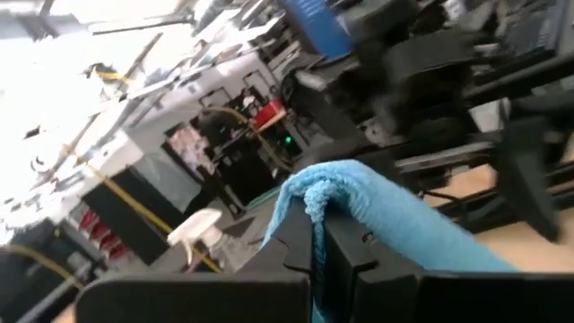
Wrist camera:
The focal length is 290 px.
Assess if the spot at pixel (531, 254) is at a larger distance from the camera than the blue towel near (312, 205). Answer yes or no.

yes

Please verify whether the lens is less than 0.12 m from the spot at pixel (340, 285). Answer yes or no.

yes

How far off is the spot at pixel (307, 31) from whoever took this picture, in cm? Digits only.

91.1

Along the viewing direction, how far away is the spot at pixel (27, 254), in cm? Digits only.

107.8

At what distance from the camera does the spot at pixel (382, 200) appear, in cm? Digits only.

9.6

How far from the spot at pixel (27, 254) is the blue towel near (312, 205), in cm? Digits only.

143.4

